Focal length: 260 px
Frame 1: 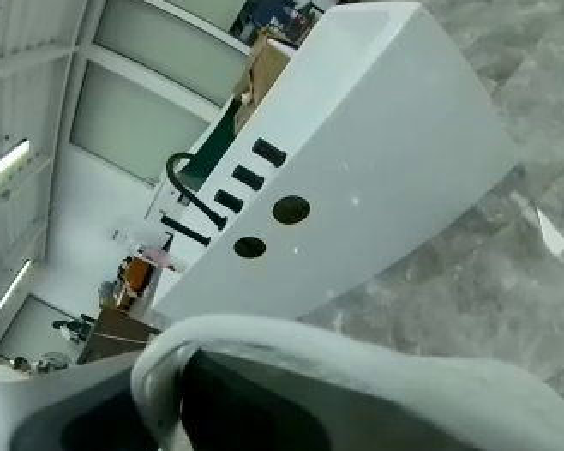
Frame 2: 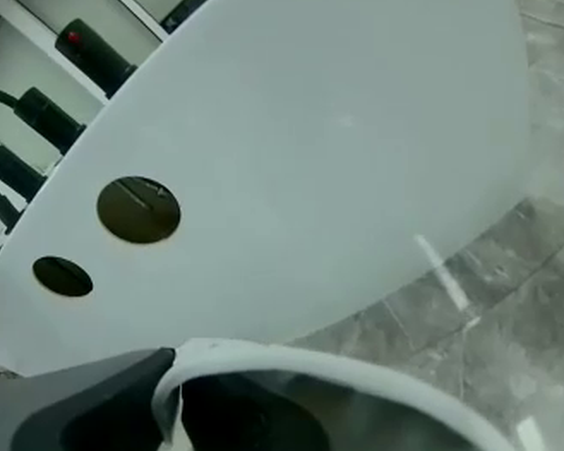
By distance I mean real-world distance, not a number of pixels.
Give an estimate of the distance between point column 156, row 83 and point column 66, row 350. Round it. The distance is about 0.7 m.
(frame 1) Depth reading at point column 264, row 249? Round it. About 0.9 m.
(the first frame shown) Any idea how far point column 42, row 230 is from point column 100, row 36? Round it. Approximately 4.2 m.
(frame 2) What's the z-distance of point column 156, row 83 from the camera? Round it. Estimated at 0.2 m.
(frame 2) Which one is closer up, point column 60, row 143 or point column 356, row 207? Point column 60, row 143 is nearer the lens.
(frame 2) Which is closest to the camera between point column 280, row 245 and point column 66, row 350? Point column 280, row 245 is closer.
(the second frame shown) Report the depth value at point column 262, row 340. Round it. Somewhere near 0.6 m.
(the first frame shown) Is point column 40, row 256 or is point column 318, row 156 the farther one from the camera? That would be point column 40, row 256.
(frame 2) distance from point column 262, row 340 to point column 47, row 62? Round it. Close to 3.6 m.
